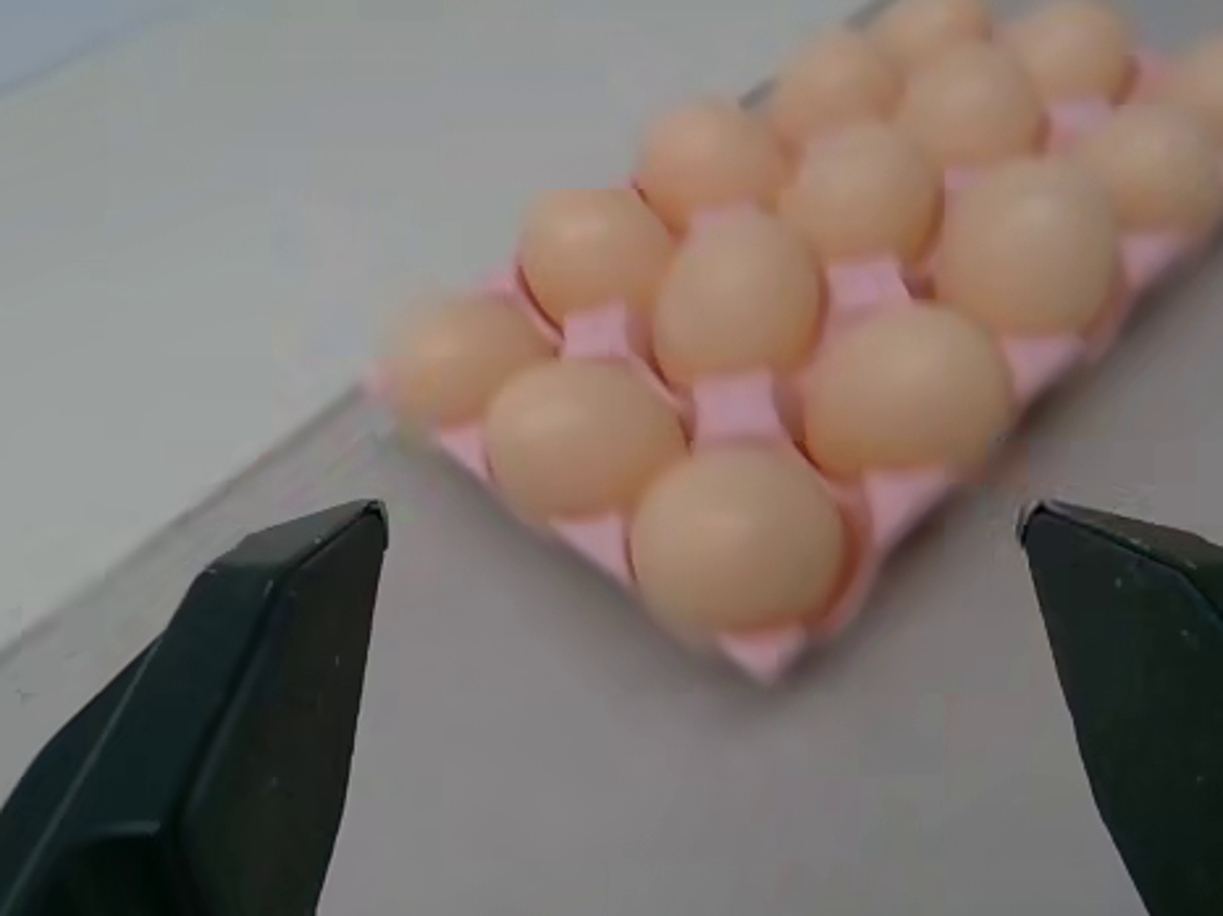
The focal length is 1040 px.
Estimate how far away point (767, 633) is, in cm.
19.1
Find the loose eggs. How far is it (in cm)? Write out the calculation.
Location: (738, 541)
Edges: (628, 547), (849, 540)
Size in the image = sqrt((849 - 628)**2 + (547 - 540)**2) = 221 px
Actual size ~ 4.2 cm
Distance = focal length * actual size / size in the image = 1040 * 4.2 / 221 = 19.8 cm
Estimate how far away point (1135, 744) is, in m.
0.084
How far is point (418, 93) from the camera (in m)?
0.434
